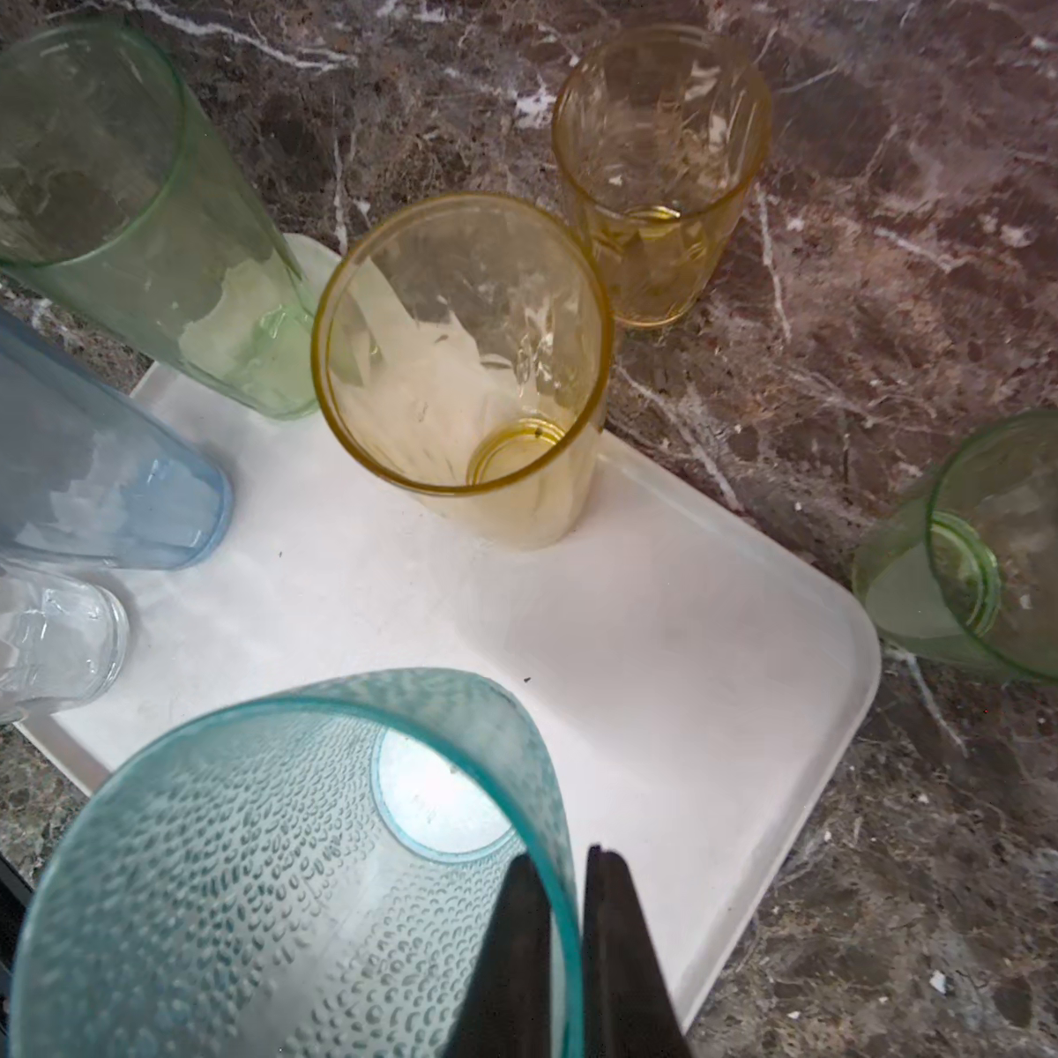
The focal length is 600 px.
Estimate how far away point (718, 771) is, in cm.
26.7
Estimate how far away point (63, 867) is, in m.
0.09
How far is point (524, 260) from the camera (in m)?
0.18
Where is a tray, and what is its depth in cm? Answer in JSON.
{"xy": [687, 659], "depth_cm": 27.7}
